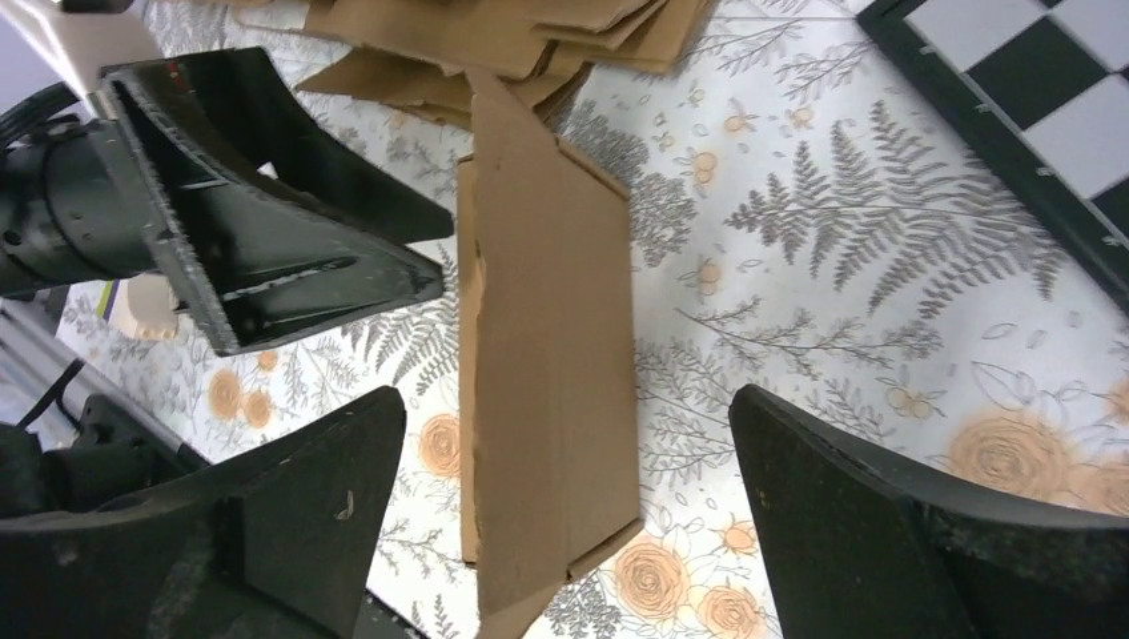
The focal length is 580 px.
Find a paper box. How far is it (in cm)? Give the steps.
Pixel: (546, 342)
Opposite edges: (547, 131), (551, 598)
Apparent span = sqrt((551 - 547)**2 + (598 - 131)**2) = 467 px
Actual span ~ 18.7 cm
Distance from the camera = focal length * actual span / apparent span = 580 * 18.7 / 467 = 23.2 cm
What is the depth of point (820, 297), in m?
0.278
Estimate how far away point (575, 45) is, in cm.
32.0
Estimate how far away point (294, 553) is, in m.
0.091
